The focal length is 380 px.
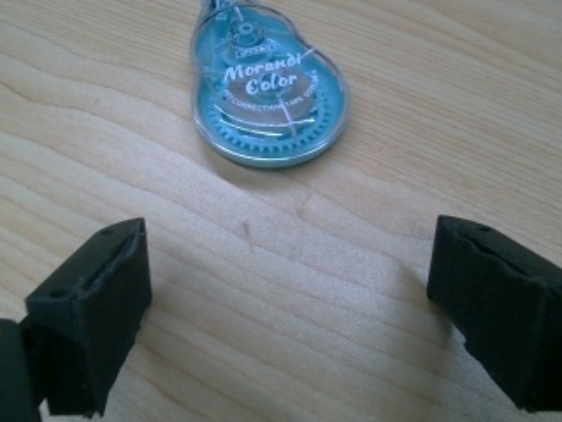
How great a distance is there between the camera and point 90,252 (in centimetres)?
6.9

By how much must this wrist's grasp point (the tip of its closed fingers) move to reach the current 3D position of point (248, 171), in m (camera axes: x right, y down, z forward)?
(-0.012, -0.019, 0.011)

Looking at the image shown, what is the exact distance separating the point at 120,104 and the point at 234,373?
0.330 feet

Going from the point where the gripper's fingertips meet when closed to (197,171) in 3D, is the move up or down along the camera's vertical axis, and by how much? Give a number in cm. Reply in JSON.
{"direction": "up", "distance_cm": 1.9}

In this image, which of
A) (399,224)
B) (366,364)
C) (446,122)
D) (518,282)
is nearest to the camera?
(518,282)

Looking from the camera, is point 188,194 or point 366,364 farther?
point 188,194

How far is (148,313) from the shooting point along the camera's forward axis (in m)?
0.099

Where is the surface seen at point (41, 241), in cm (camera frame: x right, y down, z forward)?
(-7.0, 0.9, 10.7)

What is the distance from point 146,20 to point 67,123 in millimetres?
62

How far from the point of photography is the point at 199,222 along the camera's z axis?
0.372 feet

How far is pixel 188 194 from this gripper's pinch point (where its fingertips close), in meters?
0.033

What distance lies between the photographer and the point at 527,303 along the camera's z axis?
6.4 cm

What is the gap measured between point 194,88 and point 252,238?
0.191 feet

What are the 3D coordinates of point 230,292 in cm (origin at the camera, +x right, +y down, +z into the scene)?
(-1.4, 2.2, 10.3)

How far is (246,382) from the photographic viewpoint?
3.65 inches

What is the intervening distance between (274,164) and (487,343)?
2.86 inches

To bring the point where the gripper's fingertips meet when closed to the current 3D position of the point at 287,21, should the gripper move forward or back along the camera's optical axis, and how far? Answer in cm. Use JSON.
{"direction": "forward", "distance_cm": 3.1}

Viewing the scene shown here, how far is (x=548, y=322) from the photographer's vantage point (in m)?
0.061

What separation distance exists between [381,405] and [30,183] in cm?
12.0

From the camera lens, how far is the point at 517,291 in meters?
0.066

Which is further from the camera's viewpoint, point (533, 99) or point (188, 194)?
point (533, 99)

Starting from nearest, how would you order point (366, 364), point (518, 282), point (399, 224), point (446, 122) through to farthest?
1. point (518, 282)
2. point (366, 364)
3. point (399, 224)
4. point (446, 122)

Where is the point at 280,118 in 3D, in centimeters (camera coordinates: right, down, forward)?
(0.0, -2.9, 11.9)

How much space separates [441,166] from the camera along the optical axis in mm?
129

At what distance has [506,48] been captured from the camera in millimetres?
160

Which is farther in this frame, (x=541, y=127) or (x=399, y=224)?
(x=541, y=127)

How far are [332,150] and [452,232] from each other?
5.7 cm
